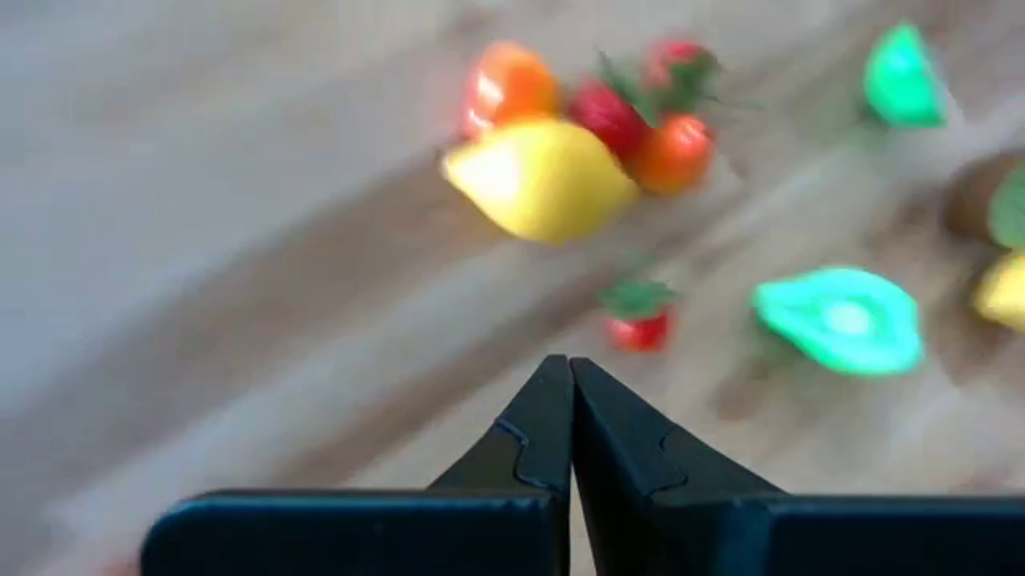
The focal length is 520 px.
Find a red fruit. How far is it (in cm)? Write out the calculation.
Pixel: (602, 112)
Edge pixels: (578, 92), (640, 145)
Span in pixels = sqrt((640 - 578)^2 + (145 - 92)^2) = 82 px
True span: about 3.1 cm
Depth = focal length * true span / span in pixels = 520 * 3.1 / 82 = 19.7 cm
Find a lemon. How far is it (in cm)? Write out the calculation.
Pixel: (538, 175)
Edge pixels: (499, 129), (585, 236)
Span in pixels = sqrt((585 - 499)^2 + (236 - 129)^2) = 137 px
True span: about 4.8 cm
Depth = focal length * true span / span in pixels = 520 * 4.8 / 137 = 18.2 cm
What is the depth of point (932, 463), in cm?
23.7
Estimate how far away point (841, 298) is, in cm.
21.3
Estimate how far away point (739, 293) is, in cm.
22.5
